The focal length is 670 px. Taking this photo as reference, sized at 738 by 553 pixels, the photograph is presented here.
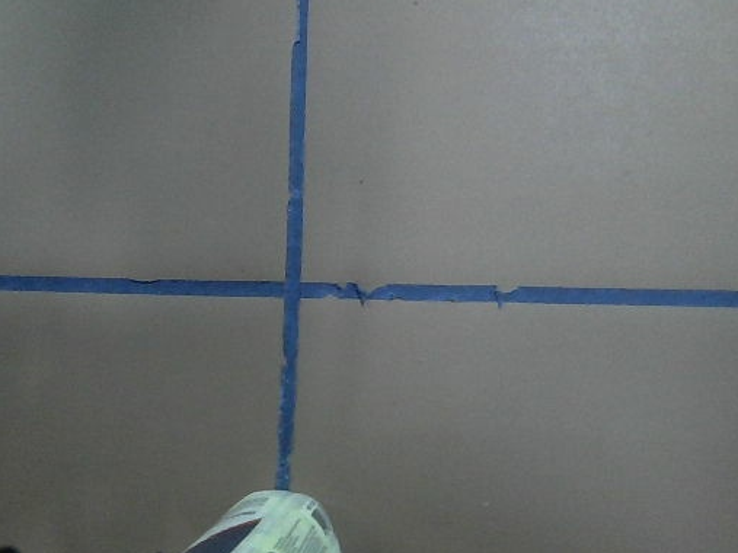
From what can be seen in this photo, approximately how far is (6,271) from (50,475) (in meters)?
0.14

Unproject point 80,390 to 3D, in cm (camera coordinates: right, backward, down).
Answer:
(-18.3, -42.1, 7.3)

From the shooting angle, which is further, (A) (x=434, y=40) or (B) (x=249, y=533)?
(A) (x=434, y=40)

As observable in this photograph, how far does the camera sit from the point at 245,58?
17.24 inches

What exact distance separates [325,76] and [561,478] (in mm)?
285

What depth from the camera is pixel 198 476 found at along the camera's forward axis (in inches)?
16.12

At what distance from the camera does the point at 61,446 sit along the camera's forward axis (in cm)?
41.8

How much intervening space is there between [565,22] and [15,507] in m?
0.46

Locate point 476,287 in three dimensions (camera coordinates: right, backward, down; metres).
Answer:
(0.065, -0.410, 0.007)

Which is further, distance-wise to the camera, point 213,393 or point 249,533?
point 213,393

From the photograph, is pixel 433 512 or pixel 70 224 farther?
pixel 70 224

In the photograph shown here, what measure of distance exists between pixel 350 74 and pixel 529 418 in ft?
0.79

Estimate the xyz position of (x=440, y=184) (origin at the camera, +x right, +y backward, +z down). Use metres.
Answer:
(0.044, -0.419, -0.057)

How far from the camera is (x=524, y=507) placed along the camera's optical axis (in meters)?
0.39

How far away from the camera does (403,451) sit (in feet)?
1.32

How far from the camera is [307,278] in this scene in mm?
419

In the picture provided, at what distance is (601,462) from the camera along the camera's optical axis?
1.291 feet

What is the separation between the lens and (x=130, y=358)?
1.382ft

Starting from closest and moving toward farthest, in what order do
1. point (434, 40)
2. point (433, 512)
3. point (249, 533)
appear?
point (249, 533) → point (433, 512) → point (434, 40)

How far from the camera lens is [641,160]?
41.2cm

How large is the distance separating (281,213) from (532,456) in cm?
21.2

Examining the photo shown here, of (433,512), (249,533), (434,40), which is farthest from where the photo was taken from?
(434,40)

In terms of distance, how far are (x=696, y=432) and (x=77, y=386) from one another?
375 millimetres
